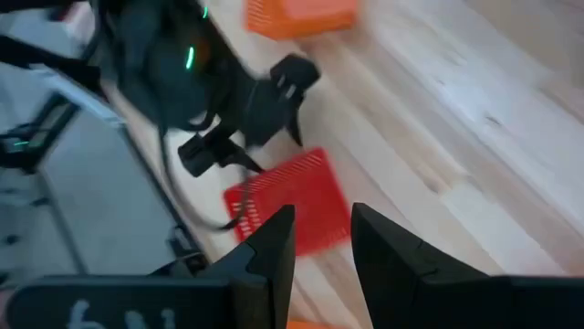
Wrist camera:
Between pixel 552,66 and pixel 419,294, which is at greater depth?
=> pixel 552,66
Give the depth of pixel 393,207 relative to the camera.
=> about 0.381 metres
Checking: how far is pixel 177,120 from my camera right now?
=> about 0.247 metres
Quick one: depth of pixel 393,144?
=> about 0.384 metres
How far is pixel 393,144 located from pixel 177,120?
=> about 0.267 metres
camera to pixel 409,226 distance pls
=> about 0.373 metres
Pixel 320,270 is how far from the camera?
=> about 0.415 metres
